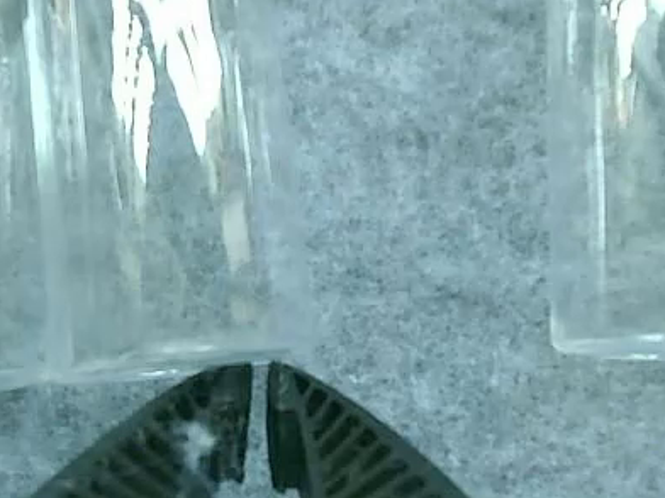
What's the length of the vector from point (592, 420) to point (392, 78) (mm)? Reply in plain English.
It's about 71 millimeters.
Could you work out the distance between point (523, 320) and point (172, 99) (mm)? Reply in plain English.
It's about 77 millimeters.
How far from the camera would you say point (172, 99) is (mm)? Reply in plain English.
It's about 145 millimeters away.
